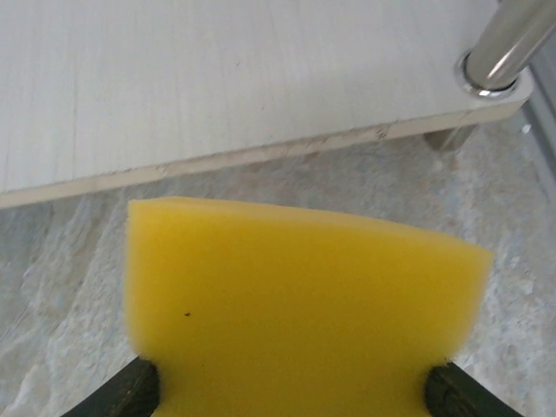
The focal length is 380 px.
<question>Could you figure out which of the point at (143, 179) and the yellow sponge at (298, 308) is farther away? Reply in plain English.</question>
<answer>Between the point at (143, 179) and the yellow sponge at (298, 308), the object deeper in the scene is the point at (143, 179).</answer>
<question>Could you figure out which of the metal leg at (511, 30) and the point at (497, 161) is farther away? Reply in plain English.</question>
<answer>Between the metal leg at (511, 30) and the point at (497, 161), the object deeper in the scene is the point at (497, 161).</answer>
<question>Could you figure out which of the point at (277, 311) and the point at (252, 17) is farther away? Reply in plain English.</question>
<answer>Between the point at (277, 311) and the point at (252, 17), the object deeper in the scene is the point at (252, 17).</answer>
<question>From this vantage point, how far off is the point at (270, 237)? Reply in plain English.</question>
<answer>Looking through the camera, the point at (270, 237) is about 7.8 cm away.</answer>
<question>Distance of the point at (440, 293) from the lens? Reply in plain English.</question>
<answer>Seen from the camera, the point at (440, 293) lies at a depth of 8.1 cm.</answer>
